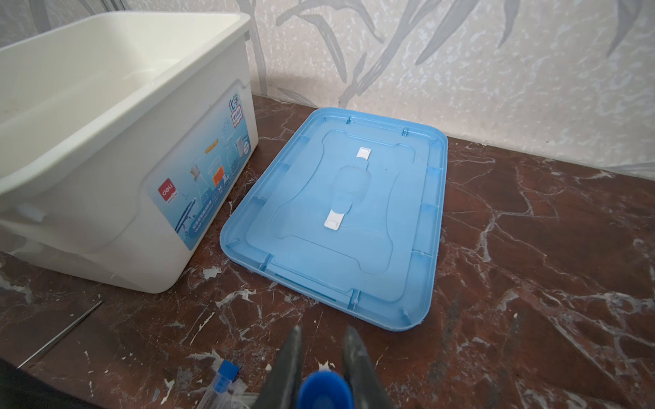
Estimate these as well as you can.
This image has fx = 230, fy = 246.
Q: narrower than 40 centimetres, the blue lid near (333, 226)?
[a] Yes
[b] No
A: [a] Yes
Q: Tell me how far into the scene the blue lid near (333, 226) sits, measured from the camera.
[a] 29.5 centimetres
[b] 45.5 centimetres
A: [a] 29.5 centimetres
